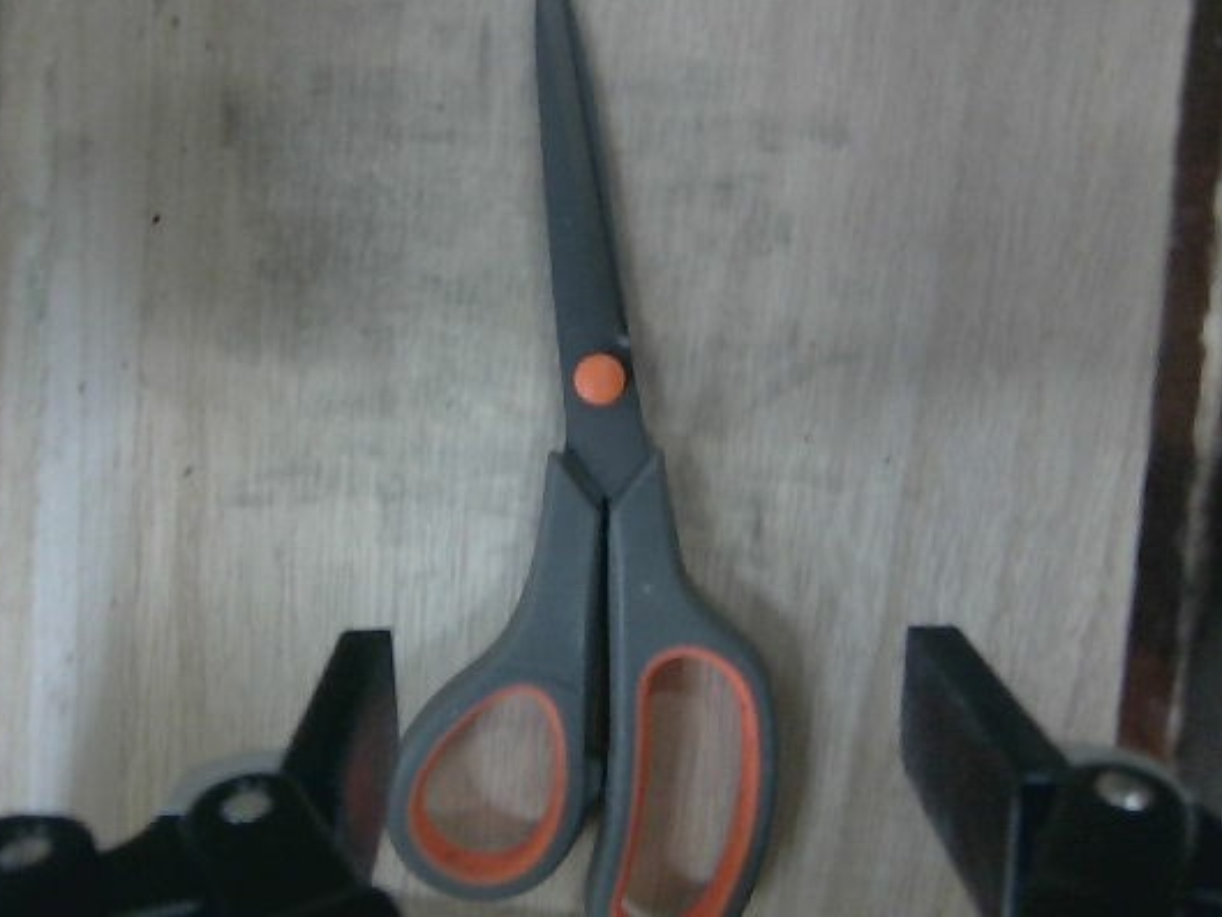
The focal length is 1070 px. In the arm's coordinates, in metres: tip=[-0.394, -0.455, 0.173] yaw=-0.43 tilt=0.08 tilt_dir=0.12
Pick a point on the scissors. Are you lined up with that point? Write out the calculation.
Scissors: pixel (601, 479)
Going straight down, the gripper lands at: (615, 659)
Gap right in the image ≈ -0.002 m
Gap up in the image ≈ 0.032 m
Image right, in the arm's axes = (cos(yaw), sin(yaw)) = (cos(-0.43), sin(-0.43)) = (0.909, -0.417)
Image up, in the arm's axes = (-sin(yaw), cos(yaw)) = (0.417, 0.909)
Move = gap right × image right + gap up × image up = -0.002 × (0.909, -0.417) + 0.032 × (0.417, 0.909) = (0.012, 0.030) m
New position = tip + move = (-0.394, -0.455) + (0.012, 0.030) = (-0.382, -0.425) m
Length of the move = √(0.012² + 0.030²) = 0.032 m
Lined up (within 0.02 m)? 0.032 ≥ 0.02, so no
